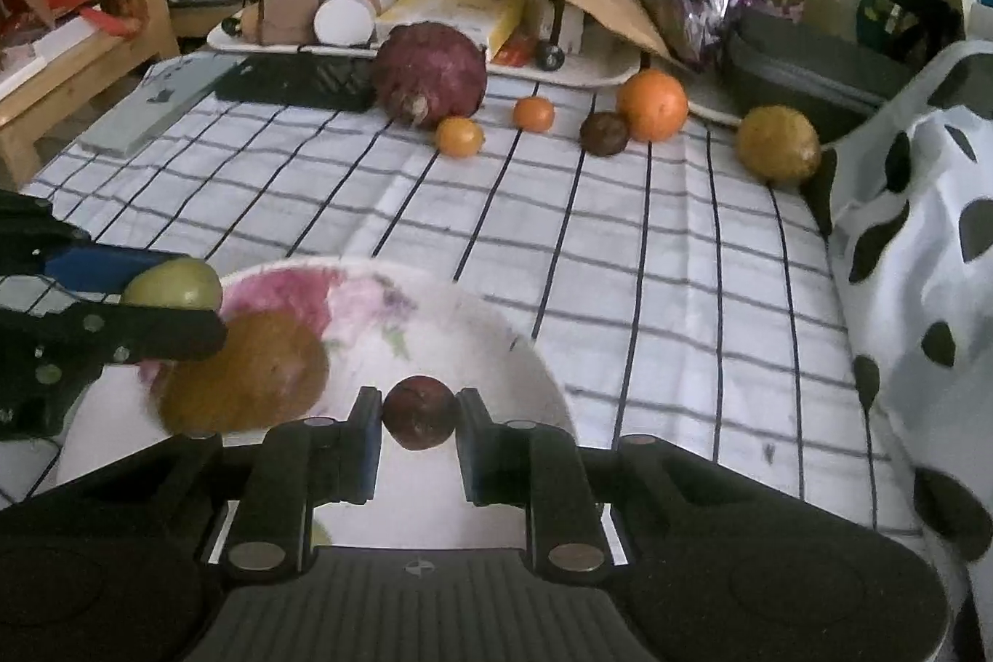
Which is closest to the camera between the large brown fruit at pixel 270,375 and the plate at pixel 390,322? Answer in a sentence.
Answer:
The large brown fruit is closer to the camera.
Distance of the dark brown round fruit at pixel 419,411 from the lens? Tell me briefly.
Answer:
About 13.6 cm.
Estimate depth: the smooth orange fruit at pixel 653,102. Tell me briefly.
Answer:
Approximately 32.9 cm.
Edge to edge, how wide is the dark brown round fruit at pixel 419,411? Answer in a sentence.
Answer:
It's about 1.9 cm across.
